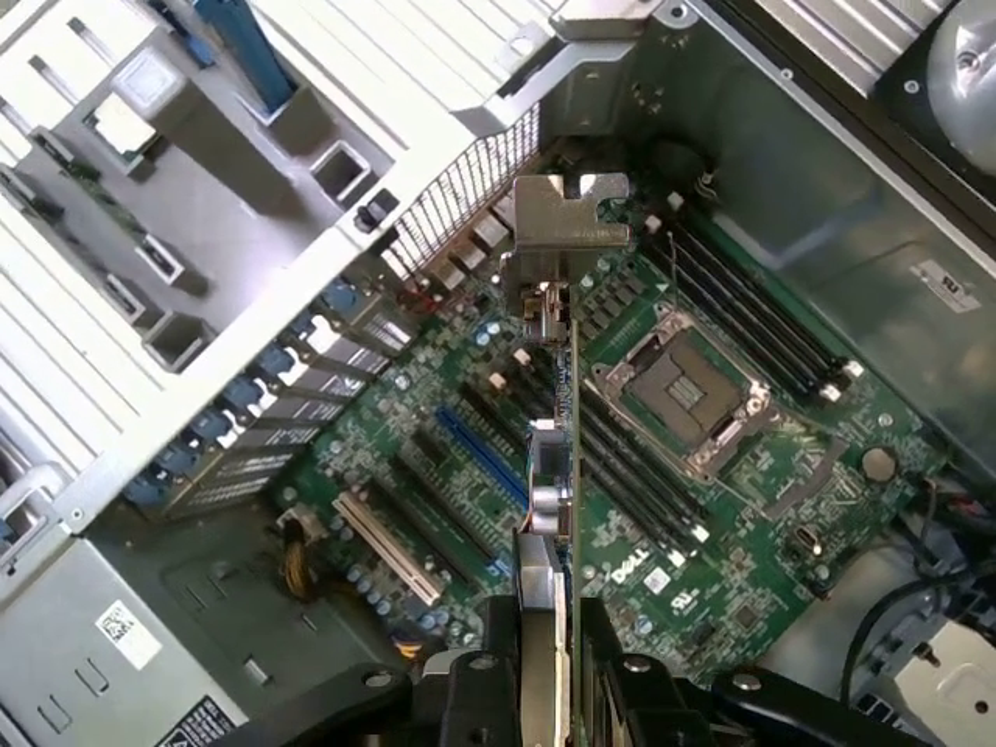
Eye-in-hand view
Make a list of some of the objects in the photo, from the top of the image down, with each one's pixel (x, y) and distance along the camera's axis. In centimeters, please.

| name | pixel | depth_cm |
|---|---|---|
| green motherboard | [738, 458] | 37.3 |
| black cable | [931, 511] | 33.5 |
| black cable | [909, 540] | 37.0 |
| black cable | [856, 646] | 32.3 |

